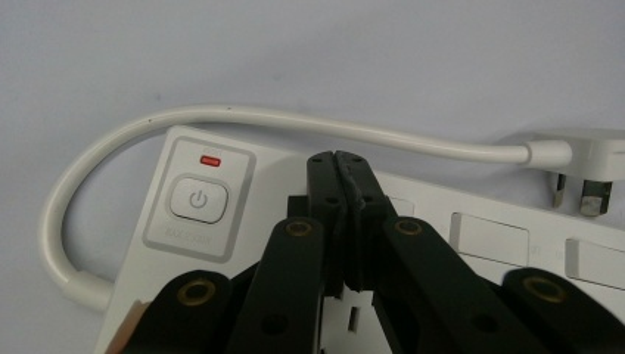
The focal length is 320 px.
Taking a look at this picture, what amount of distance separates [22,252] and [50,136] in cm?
4.8

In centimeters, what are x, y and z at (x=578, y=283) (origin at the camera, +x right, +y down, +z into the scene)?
(9.1, 3.7, 10.8)

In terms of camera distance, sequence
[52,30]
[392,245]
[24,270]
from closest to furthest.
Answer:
1. [392,245]
2. [24,270]
3. [52,30]

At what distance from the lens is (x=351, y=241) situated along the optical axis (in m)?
0.078

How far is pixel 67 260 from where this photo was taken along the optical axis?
116 mm

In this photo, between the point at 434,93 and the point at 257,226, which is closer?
the point at 257,226

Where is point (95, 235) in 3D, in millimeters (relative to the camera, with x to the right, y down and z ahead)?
(-86, 23, 125)

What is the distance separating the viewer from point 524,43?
0.157 m

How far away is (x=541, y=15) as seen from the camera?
6.37 inches

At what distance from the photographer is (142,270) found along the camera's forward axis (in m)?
0.101

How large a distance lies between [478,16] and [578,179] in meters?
0.090

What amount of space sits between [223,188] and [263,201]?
14 millimetres

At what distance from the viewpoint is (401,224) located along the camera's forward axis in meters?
0.074

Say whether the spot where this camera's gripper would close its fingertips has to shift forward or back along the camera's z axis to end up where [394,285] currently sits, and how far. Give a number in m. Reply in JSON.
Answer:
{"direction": "back", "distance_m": 0.046}

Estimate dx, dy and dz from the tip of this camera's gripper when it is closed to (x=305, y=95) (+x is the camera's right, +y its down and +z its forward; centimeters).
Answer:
(-1.3, -4.4, 3.3)

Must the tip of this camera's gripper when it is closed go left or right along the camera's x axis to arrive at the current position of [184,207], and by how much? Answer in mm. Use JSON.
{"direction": "left", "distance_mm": 52}

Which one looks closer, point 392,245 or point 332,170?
point 392,245

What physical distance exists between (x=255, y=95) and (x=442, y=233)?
0.096 metres

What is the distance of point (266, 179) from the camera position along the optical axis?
11.0 centimetres

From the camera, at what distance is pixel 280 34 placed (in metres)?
0.151

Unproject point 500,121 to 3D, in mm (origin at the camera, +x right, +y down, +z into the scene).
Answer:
(88, -25, 147)

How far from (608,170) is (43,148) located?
21.9 centimetres

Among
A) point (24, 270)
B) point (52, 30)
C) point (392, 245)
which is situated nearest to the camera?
point (392, 245)

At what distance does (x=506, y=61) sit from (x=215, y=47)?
0.455 ft

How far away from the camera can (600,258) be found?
0.109 m

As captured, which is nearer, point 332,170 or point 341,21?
point 332,170

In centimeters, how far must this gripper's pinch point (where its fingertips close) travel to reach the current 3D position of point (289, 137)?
4.2
